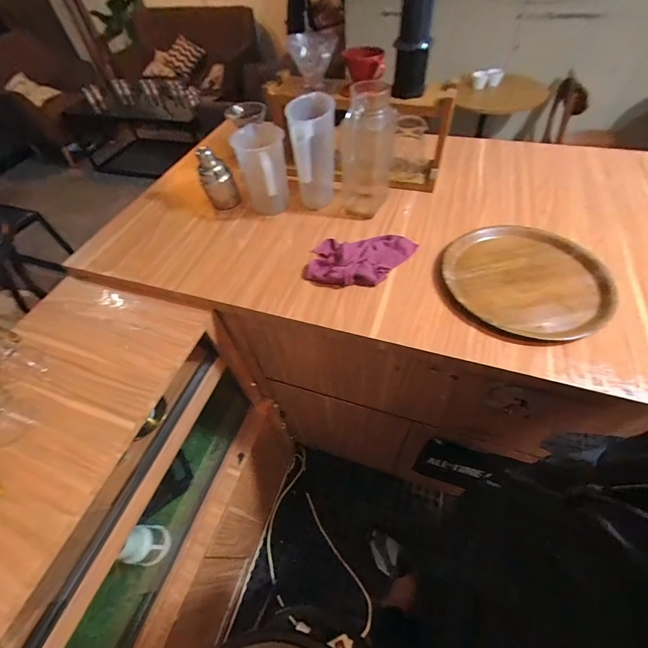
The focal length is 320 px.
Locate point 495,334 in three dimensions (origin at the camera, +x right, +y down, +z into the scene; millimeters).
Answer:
(293, 18, 550)

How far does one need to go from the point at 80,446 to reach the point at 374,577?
3.631 feet

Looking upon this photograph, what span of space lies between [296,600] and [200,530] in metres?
0.602

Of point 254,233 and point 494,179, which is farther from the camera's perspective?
point 494,179

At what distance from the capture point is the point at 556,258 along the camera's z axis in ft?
2.140

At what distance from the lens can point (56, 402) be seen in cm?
56.9

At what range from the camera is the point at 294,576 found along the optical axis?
119.3cm

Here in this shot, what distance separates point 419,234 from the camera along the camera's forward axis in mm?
977

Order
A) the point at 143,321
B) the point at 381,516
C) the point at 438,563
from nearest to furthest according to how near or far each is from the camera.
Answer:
the point at 143,321, the point at 438,563, the point at 381,516

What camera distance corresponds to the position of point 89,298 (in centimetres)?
71.1

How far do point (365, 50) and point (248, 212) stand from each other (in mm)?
429

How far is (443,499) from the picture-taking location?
4.118ft

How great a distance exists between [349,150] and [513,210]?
601 mm

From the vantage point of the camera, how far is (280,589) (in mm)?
1162

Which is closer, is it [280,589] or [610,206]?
[610,206]

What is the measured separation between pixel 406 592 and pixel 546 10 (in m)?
2.036

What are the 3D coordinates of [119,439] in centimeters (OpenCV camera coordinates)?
(-33.6, 19.0, 52.7)

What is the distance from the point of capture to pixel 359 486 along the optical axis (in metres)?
1.316

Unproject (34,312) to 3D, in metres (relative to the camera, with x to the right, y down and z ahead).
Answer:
(-0.640, -0.026, 0.709)

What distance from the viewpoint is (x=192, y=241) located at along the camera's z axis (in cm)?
76.3

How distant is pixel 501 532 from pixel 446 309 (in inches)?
40.15

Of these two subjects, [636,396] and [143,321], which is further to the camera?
[143,321]

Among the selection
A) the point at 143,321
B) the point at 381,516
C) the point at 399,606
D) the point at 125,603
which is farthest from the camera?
the point at 381,516
